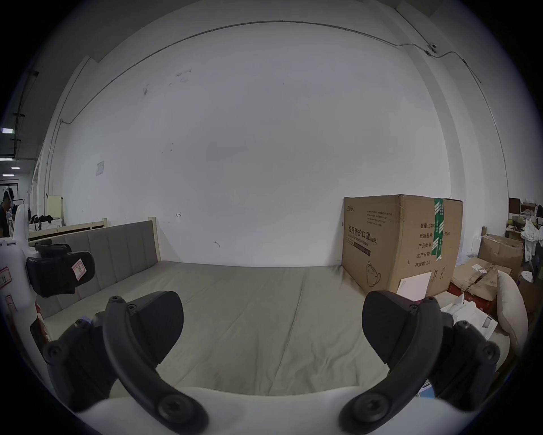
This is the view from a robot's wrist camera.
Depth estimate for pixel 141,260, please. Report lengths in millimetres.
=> Its depth is about 927 millimetres.
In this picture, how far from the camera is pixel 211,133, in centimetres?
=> I'd say 107.7 centimetres.
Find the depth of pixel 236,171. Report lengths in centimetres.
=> The camera is 109.4 centimetres from pixel 236,171.
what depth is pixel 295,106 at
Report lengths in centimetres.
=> I'd say 102.7 centimetres.
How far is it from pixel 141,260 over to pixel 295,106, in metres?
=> Best guess: 1.655 metres.
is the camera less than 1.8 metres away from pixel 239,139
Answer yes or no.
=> yes
